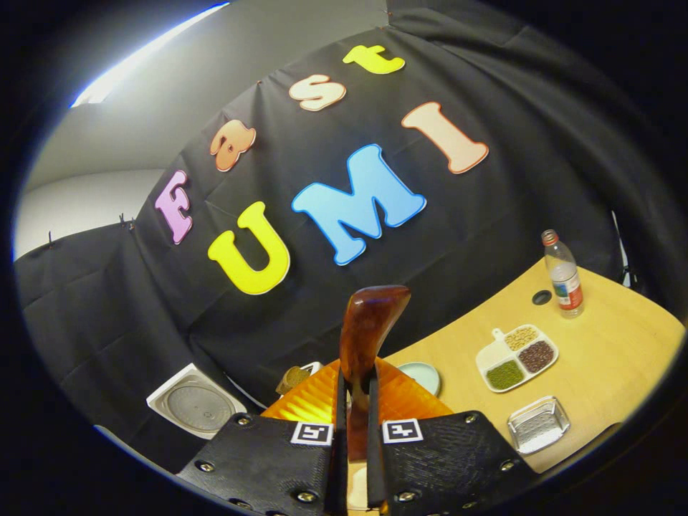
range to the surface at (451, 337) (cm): 57.8
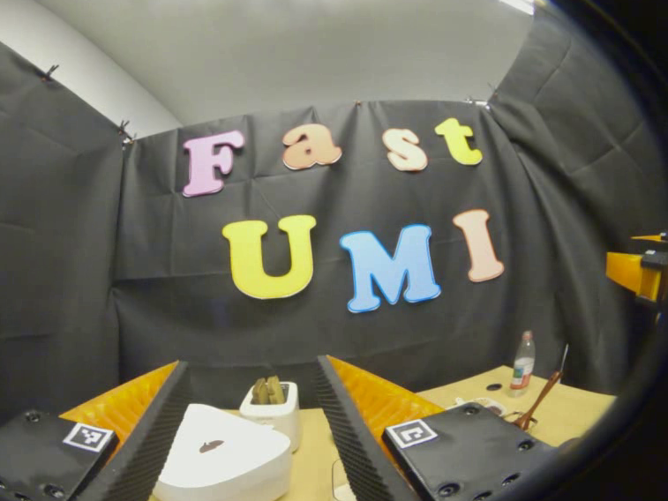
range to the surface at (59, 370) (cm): 54.2
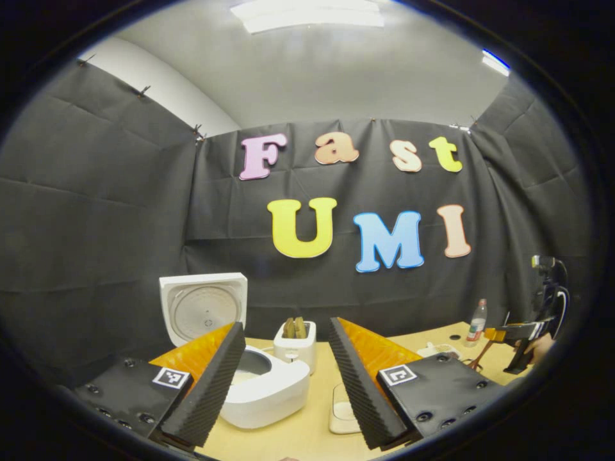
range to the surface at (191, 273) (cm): 107.5
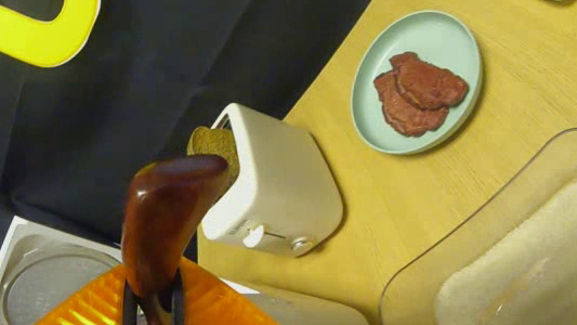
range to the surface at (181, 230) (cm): 9.7
